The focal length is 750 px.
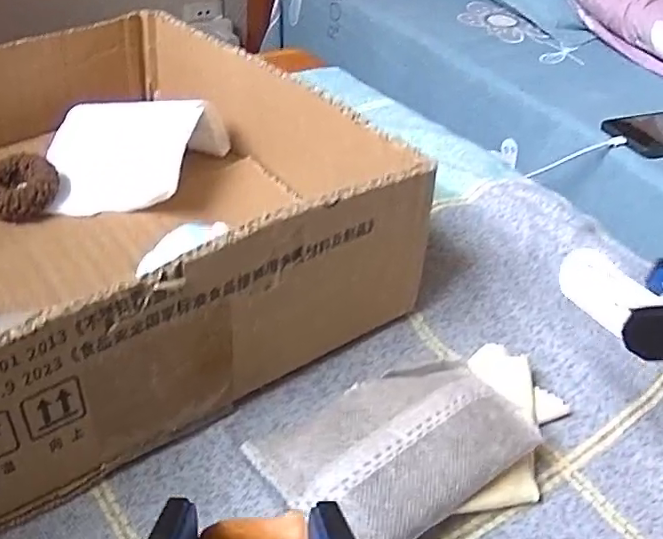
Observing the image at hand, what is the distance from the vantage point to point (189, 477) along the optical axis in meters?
0.257

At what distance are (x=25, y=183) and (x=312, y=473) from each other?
0.228 meters

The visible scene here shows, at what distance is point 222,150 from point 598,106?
60.9cm

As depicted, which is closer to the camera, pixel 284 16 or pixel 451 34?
pixel 451 34

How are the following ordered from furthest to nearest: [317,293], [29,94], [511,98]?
[511,98], [29,94], [317,293]

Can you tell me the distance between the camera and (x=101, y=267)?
0.317 m

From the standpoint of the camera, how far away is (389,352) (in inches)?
12.48

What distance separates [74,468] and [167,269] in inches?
3.12

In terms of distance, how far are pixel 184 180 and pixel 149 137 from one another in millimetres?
29

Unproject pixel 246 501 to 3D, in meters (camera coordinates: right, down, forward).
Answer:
(-0.029, 0.080, 0.250)

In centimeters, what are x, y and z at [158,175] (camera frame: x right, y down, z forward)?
(-8.0, -4.5, 34.0)

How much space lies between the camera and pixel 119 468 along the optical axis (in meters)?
0.256

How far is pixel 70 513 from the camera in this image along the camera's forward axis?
0.782 feet

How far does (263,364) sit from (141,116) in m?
0.173

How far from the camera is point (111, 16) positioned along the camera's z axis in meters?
1.272

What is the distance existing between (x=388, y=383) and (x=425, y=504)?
53mm

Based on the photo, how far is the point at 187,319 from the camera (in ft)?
0.779

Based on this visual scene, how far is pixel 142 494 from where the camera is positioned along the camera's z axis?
249 millimetres

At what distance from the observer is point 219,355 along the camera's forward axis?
0.844 ft

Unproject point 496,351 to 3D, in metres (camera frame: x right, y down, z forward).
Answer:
(0.070, 0.034, 0.310)

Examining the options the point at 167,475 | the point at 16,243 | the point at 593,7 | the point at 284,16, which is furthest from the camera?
the point at 284,16

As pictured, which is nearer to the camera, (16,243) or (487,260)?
(16,243)

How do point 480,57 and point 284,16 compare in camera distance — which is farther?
point 284,16
